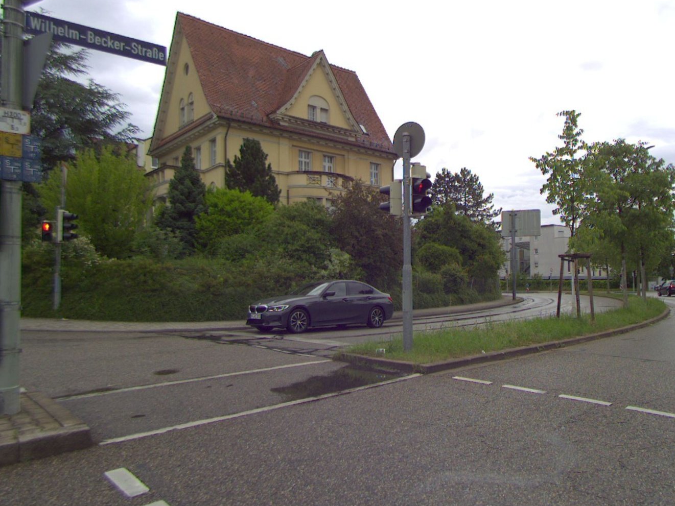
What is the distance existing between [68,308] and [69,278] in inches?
38.7

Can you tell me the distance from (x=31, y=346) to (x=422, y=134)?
7.38 metres

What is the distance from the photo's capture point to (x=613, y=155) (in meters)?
15.7

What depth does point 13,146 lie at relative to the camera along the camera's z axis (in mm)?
4686

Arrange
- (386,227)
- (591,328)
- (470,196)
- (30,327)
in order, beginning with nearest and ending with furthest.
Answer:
1. (591,328)
2. (30,327)
3. (386,227)
4. (470,196)

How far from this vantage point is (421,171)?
8.21 metres

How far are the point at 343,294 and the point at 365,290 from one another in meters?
0.92

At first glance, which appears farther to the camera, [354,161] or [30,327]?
[354,161]

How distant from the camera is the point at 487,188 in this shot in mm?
65921

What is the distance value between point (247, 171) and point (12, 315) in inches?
920

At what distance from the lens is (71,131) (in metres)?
29.1

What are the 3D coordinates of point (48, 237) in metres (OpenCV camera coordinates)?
(-8.47, -0.45, 15.83)

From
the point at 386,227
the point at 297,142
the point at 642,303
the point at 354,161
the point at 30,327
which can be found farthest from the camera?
the point at 354,161

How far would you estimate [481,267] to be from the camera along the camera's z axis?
117 ft

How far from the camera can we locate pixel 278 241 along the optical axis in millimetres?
21696

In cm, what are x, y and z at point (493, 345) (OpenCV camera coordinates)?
(258, 148, 811)

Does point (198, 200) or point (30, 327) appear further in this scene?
point (198, 200)

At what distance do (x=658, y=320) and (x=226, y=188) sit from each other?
1848cm

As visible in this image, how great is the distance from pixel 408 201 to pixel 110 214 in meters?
16.8

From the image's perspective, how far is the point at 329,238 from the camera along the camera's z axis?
2275 cm

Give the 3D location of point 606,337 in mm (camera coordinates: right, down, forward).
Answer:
(5672, 1714, 10101)

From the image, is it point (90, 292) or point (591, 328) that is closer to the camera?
point (591, 328)

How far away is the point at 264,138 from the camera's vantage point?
31601mm
